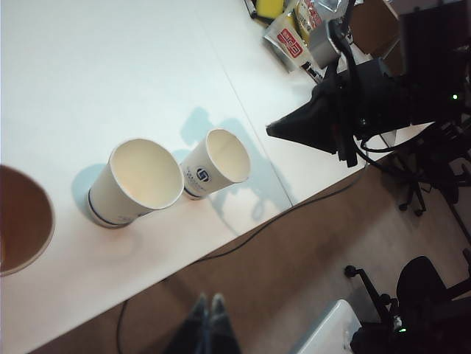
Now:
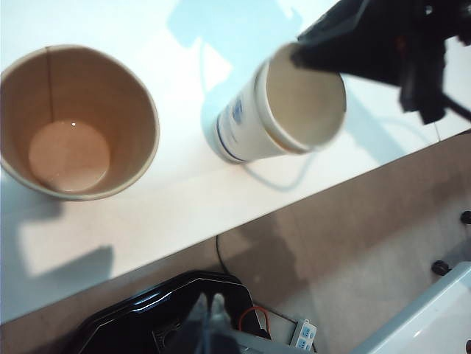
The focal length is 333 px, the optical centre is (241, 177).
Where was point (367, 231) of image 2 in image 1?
[269, 299]
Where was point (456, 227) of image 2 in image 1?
[343, 282]
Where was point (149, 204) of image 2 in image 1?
[44, 287]
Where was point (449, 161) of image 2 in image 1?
[325, 224]
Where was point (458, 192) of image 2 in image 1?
[337, 250]
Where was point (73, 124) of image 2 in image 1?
out of view
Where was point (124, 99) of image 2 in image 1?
[24, 196]
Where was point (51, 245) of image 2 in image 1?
out of view
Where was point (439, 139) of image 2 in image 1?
[292, 204]
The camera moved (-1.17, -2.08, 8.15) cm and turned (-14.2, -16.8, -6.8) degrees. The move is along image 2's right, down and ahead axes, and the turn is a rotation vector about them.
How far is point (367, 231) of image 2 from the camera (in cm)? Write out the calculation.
Match in image 1: (269, 299)
Lens distortion: small
With the camera's turn undone = (269, 299) rotated by (14.2, 16.8, 6.8) degrees = (358, 224)
Parallax in x = 358 − 367 = -9 px, too small to triangulate
Estimated depth ≈ 147.6 cm
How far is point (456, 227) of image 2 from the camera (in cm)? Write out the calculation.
Match in image 1: (343, 282)
Lens distortion: small
With the camera's turn undone = (343, 282) rotated by (14.2, 16.8, 6.8) degrees = (445, 222)
Parallax in x = 445 − 456 = -11 px
Pixels from centre = 445 − 241 = 204 px
Depth = (focal length × move right − pixels from centre × move ahead) / parallax = (333 × (-1.17) − 204 × 8.15) / (-11) = (-389.61 − 1662.6) / (-11) = -2052.21 / (-11) = 186.6 cm
